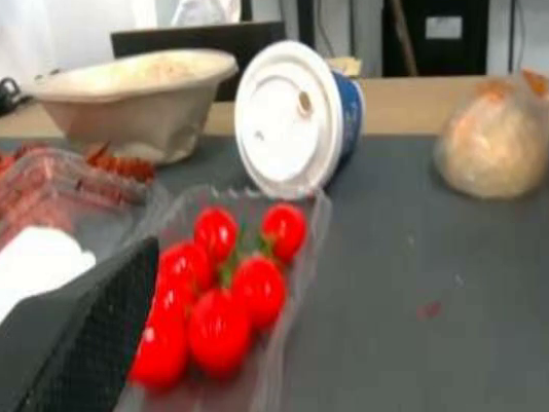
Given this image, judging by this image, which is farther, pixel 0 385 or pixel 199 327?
pixel 199 327

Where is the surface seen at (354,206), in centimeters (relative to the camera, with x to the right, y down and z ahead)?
(6.1, 0.0, 37.5)

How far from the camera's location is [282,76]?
37.3 cm

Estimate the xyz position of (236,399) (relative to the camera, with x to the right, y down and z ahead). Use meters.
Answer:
(-0.016, 0.064, 0.221)

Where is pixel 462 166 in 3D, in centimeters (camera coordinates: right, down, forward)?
(14.1, -2.2, 36.3)

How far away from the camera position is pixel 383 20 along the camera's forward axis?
8.679 feet

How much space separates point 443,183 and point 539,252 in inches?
4.37

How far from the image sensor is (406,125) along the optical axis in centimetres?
53.4

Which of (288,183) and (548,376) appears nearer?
(548,376)

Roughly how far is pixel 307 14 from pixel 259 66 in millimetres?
1057

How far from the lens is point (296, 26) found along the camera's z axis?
4.589 ft

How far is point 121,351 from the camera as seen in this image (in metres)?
0.102

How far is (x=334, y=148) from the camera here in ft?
1.211

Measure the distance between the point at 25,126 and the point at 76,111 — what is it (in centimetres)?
28.0

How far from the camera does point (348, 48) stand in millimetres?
1777

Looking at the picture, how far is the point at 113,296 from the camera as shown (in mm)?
99

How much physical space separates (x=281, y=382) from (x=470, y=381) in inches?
3.34

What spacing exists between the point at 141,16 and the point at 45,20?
7.38 inches

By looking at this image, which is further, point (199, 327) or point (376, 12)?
point (376, 12)

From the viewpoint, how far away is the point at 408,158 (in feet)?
1.463

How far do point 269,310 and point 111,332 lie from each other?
142mm

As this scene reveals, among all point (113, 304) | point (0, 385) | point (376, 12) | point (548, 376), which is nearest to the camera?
point (0, 385)

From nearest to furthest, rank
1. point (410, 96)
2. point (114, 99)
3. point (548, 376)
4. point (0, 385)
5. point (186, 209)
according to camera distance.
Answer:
point (0, 385) < point (548, 376) < point (186, 209) < point (114, 99) < point (410, 96)
